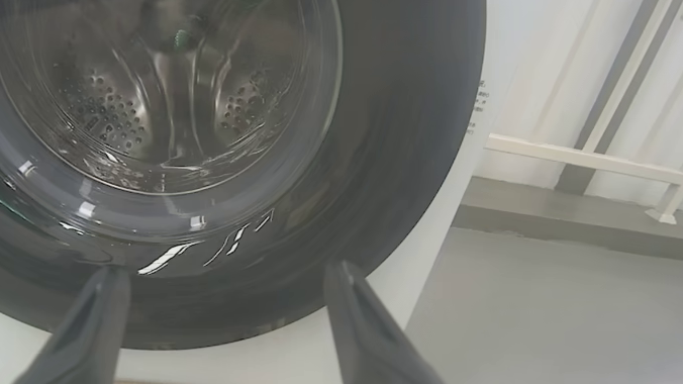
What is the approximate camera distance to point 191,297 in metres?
0.420

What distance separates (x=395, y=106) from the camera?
1.285ft

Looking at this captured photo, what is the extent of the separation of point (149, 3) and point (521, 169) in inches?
62.73

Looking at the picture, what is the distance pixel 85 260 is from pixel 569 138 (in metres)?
1.587

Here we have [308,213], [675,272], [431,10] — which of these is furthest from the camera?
[675,272]

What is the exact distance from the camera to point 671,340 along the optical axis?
4.016 feet

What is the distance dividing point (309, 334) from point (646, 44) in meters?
1.456

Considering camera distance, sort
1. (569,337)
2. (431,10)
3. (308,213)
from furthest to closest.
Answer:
(569,337), (308,213), (431,10)

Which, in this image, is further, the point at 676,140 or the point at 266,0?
the point at 676,140

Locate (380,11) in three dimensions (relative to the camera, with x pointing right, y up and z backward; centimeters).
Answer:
(2.6, 12.5, -36.5)

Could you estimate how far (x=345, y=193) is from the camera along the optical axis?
417mm

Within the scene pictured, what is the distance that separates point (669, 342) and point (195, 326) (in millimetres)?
1176

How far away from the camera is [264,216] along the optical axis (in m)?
0.435

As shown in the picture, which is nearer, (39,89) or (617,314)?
(39,89)

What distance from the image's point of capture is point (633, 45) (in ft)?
5.166

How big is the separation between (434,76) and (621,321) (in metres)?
1.096

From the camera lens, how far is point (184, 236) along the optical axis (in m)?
0.437

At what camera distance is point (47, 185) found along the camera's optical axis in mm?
401

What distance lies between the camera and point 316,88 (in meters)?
0.408

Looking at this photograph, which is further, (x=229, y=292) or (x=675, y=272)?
(x=675, y=272)

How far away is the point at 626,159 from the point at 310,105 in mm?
1587

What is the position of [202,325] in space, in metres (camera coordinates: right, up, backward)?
(-0.123, -0.121, -0.425)

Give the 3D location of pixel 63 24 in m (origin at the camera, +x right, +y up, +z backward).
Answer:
(-0.217, 0.134, -0.364)
